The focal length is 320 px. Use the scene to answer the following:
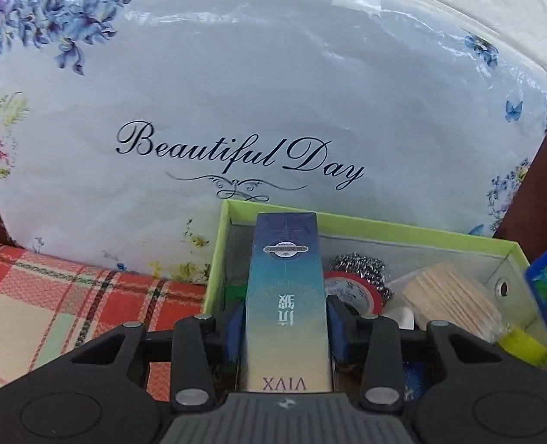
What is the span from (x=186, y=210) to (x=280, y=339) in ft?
0.498

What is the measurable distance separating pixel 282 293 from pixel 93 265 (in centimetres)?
23.3

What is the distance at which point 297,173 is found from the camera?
0.220m

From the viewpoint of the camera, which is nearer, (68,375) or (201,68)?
(68,375)

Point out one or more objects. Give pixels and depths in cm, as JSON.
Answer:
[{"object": "red tape roll", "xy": [352, 291], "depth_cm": 18.6}, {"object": "red plaid cloth", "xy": [52, 300], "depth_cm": 23.1}, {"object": "open lime-green box", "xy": [378, 226], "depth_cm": 23.9}, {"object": "long blue-to-beige carton", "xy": [286, 278], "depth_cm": 13.9}, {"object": "steel scourer", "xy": [360, 267], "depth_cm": 21.2}]

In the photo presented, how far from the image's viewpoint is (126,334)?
0.282 ft

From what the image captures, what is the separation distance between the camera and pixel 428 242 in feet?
0.813

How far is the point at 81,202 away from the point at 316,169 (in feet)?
0.623

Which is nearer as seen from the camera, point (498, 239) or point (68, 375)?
point (68, 375)

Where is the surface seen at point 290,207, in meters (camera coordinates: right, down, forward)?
(0.013, -0.011, 0.234)

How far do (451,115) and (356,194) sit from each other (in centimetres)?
9.1

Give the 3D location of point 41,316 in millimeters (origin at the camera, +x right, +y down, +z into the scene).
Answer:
(-200, 80, 216)

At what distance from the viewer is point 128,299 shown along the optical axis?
253 mm

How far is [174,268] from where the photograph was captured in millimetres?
281

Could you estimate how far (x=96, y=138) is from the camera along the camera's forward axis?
199 mm

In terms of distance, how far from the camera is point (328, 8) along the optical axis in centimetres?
15.2

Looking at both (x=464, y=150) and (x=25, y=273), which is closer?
(x=464, y=150)

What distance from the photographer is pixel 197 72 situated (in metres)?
0.176
